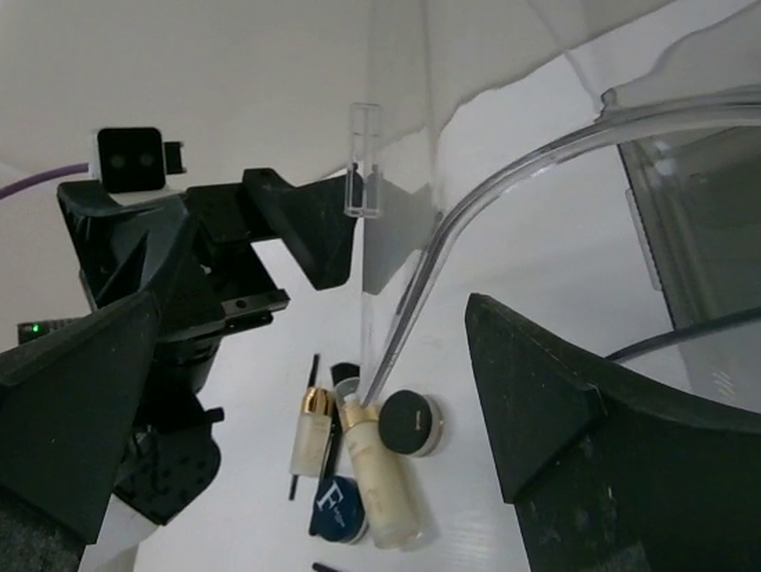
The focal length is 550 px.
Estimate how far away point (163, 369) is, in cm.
33.3
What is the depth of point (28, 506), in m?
0.087
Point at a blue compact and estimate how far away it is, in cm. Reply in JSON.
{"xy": [336, 506], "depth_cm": 55.5}
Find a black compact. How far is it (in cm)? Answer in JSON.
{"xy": [408, 423], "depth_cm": 53.5}
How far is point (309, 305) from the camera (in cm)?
77.0
